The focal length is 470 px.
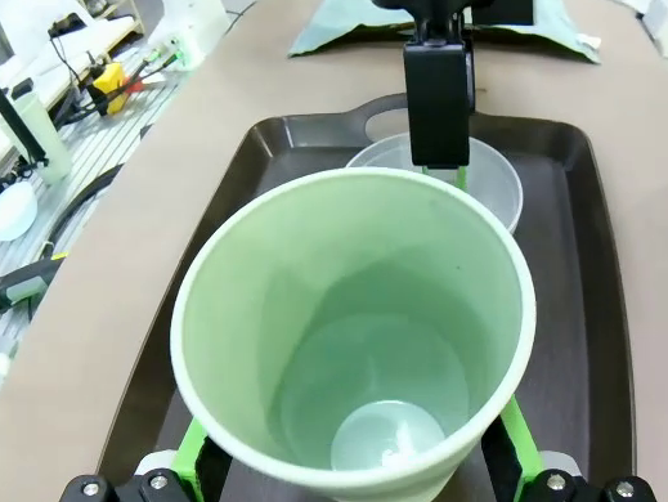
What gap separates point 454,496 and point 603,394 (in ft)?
0.322

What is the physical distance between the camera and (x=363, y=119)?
1.275 ft

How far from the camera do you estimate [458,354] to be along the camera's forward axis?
148 millimetres

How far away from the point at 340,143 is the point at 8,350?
0.502 m

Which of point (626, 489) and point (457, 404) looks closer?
point (626, 489)

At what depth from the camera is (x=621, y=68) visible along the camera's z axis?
0.430 m

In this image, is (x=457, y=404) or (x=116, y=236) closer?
(x=457, y=404)

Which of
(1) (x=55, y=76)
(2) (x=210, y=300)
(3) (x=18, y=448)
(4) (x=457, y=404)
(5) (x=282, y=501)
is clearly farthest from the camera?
(1) (x=55, y=76)

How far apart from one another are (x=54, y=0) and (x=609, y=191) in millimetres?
1209

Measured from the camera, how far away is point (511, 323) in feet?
0.330

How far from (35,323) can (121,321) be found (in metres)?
0.099

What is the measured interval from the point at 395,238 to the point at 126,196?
368 millimetres

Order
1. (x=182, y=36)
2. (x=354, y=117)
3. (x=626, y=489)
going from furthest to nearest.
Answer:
(x=182, y=36) → (x=354, y=117) → (x=626, y=489)

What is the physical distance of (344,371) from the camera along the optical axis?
176mm

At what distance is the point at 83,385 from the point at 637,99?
0.564 meters

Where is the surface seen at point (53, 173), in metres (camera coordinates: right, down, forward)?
(-0.497, -0.142, 0.717)

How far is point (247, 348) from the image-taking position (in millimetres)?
131

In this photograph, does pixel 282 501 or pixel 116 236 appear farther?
pixel 116 236

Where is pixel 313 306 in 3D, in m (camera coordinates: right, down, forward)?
(-0.007, 0.018, 0.150)

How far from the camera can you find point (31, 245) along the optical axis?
25.32 inches

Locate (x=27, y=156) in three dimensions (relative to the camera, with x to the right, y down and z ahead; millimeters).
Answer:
(-533, -169, 680)

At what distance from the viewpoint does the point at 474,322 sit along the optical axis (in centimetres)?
12.9

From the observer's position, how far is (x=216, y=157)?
432 millimetres
